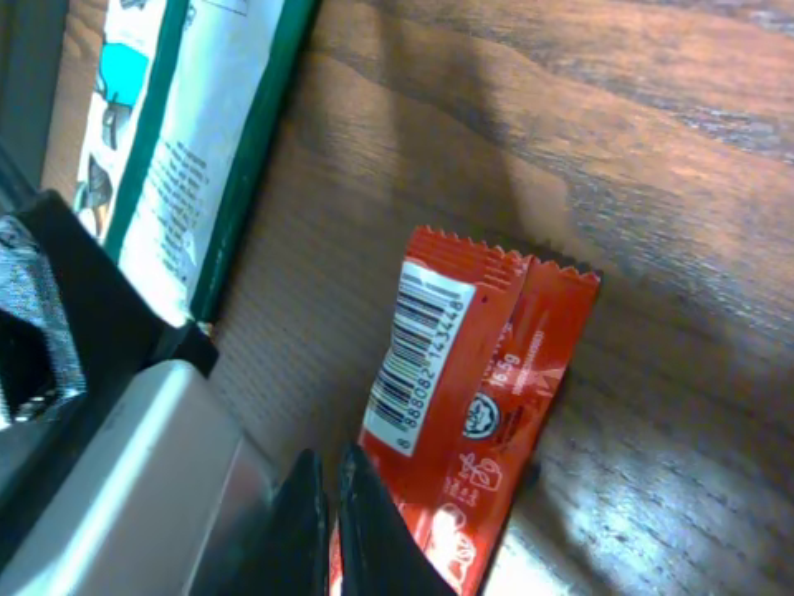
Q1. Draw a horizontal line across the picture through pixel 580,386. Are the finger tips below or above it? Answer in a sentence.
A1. In the picture, the finger tips are below pixel 580,386.

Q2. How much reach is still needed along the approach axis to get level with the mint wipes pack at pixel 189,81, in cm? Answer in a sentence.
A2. Looking down the gripper's axis, the fingertips are behind the mint wipes pack at pixel 189,81 by 10.6 cm.

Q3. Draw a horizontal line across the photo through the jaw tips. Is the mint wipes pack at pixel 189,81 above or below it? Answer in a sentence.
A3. The mint wipes pack at pixel 189,81 appears above the jaw tips in the photo.

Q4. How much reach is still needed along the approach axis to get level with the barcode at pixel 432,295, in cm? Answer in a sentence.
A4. Looking down the gripper's axis, the fingertips are behind the barcode at pixel 432,295 by 2.3 cm.

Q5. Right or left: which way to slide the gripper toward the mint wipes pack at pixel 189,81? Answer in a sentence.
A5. To center on the mint wipes pack at pixel 189,81, the arm must translate left.

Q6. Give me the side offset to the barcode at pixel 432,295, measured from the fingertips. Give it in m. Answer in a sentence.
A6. Compared with the fingertips, the barcode at pixel 432,295 sits off to the side by 0.021 m right.

